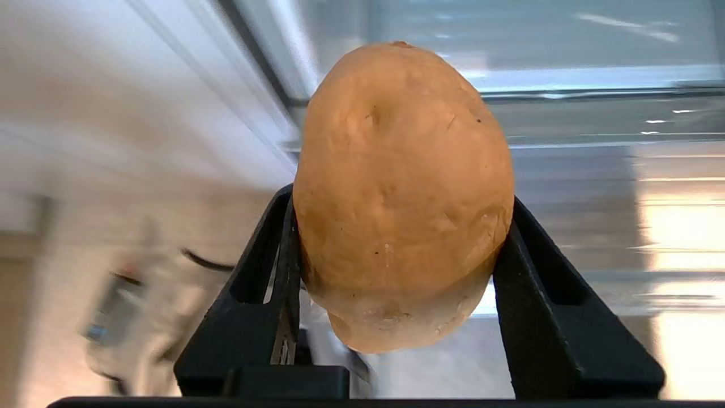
What's the camera depth reading for pixel (510, 97)? Give it in centimeters.
Roughly 47.4 cm
Say whether pixel (571, 127) is located less than 30 cm from the camera that shot this. Return a boolean.
False
How much distance separates the camera from pixel (655, 98)? Give it in centimeters.
Roughly 45.8 cm
What's the depth of pixel (564, 132) in this frame? Give it in centimeters.
Roughly 46.0 cm
does pixel (627, 34) sit further than 80 cm away from the lens
Return a boolean.
False
Give the depth of pixel (666, 124) relative to the camera. Give it in centimeters.
Roughly 45.3 cm
Any idea how far pixel (648, 88) is from pixel (564, 132)? Give it in centimeters.
Roughly 12.3 cm
